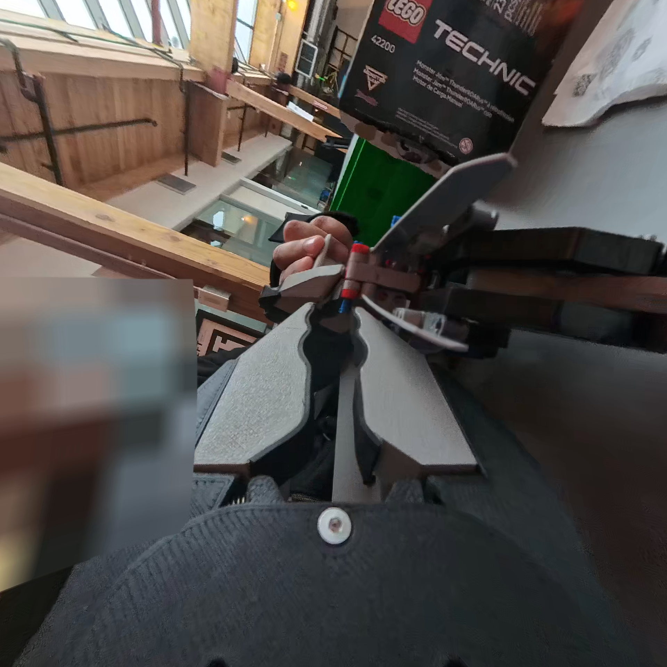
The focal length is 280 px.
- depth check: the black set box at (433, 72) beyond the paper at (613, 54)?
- yes
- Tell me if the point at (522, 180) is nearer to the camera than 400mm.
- yes
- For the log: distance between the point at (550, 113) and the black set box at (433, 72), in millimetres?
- 86mm
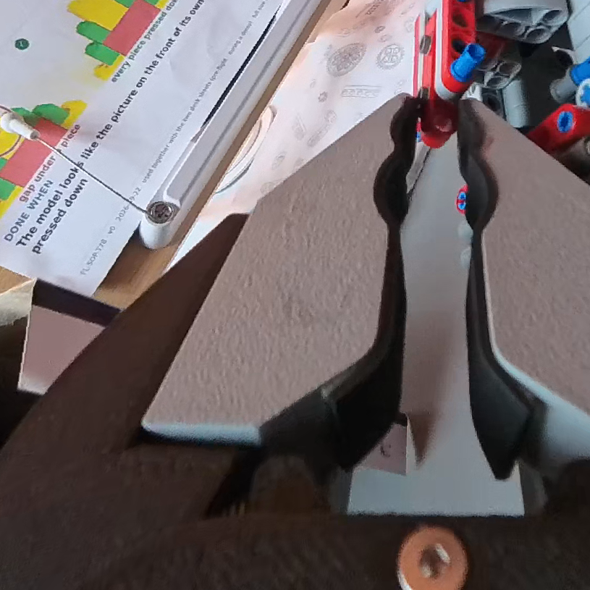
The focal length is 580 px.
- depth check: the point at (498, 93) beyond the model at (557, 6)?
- yes
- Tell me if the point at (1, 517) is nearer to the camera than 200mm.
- yes
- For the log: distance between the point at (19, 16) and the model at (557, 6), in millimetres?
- 308mm
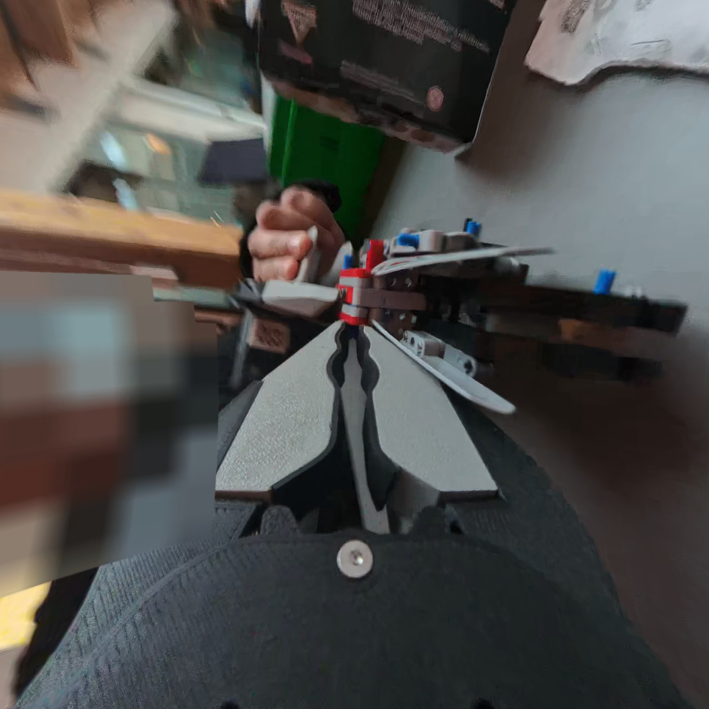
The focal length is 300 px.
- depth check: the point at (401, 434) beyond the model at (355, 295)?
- no
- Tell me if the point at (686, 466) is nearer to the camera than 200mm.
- yes
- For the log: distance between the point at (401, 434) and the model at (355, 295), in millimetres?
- 76mm
